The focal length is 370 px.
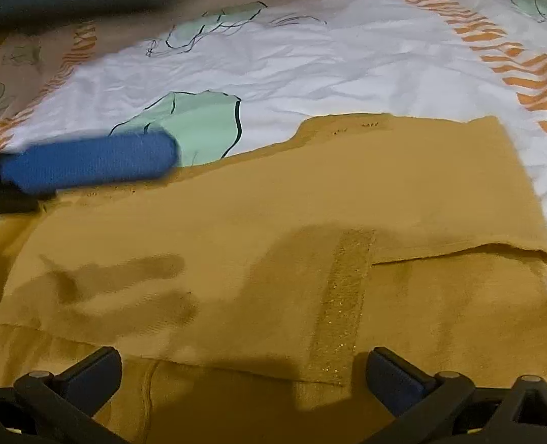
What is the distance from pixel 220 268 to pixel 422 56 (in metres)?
0.32

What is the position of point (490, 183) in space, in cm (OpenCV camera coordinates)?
(13.0, -2.6, 20.1)

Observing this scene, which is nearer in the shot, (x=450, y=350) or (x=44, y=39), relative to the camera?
(x=450, y=350)

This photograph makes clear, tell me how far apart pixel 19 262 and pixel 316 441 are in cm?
26.4

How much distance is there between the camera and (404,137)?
0.25 metres

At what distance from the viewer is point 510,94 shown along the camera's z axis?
27.9cm

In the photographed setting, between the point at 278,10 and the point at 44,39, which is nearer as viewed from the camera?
the point at 278,10

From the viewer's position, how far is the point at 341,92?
0.33 meters

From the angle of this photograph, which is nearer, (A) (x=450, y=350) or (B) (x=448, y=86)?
(A) (x=450, y=350)

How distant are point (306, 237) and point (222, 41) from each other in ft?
1.58

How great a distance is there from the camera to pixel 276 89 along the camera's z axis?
366mm

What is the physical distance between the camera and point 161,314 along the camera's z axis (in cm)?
18.8

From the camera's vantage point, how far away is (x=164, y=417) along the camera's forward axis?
0.466ft

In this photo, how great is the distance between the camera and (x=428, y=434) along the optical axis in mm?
61

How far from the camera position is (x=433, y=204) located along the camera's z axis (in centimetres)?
19.8

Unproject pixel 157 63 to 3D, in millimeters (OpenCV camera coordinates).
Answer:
(-196, -282, 600)

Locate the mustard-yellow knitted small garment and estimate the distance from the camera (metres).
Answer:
(267, 256), 0.200 metres

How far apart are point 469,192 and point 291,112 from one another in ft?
0.55

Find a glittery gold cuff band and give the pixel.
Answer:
[342, 307]
